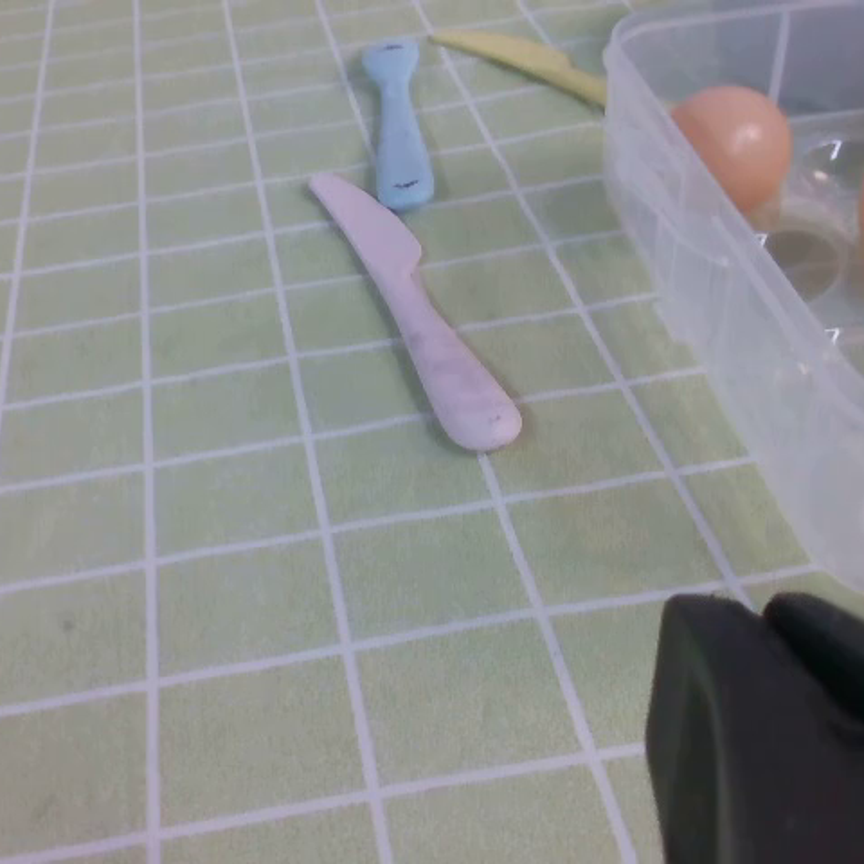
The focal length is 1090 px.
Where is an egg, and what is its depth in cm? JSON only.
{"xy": [735, 126], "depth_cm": 35.0}
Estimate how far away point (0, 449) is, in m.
0.338
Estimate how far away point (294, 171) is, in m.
0.447
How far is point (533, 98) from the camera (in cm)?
47.0
